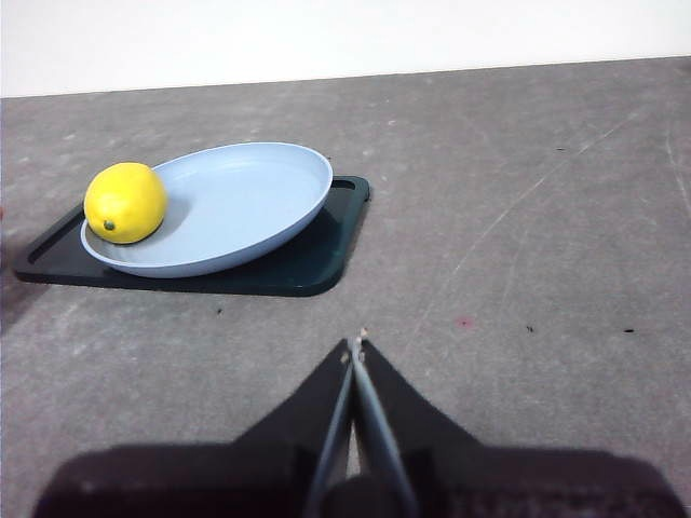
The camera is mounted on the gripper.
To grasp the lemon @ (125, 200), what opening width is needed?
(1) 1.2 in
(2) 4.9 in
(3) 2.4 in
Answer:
3
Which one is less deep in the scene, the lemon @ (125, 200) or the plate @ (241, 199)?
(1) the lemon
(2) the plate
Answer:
1
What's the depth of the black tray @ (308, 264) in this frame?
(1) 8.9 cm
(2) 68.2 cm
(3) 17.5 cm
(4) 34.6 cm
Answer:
4
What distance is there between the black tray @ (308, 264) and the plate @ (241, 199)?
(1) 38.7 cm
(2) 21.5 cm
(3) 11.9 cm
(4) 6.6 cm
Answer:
3
